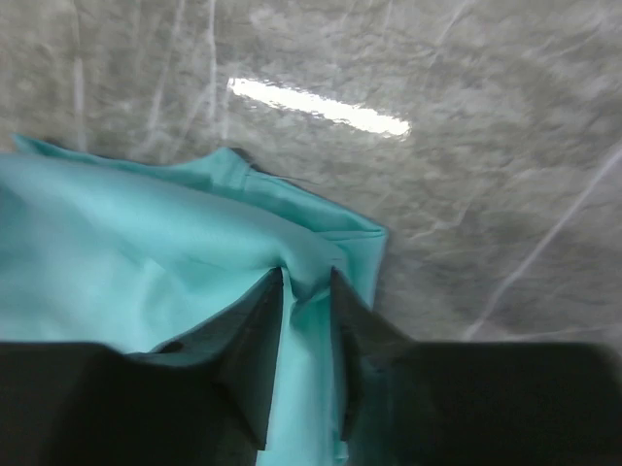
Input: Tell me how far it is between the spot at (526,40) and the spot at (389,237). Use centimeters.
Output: 9.1 cm
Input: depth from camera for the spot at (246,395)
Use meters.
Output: 0.073 m
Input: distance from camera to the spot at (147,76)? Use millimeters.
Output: 206 mm
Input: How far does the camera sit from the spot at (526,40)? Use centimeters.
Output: 13.7 cm
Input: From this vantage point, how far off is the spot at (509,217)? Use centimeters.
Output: 15.2 cm
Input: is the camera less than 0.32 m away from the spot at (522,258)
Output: yes
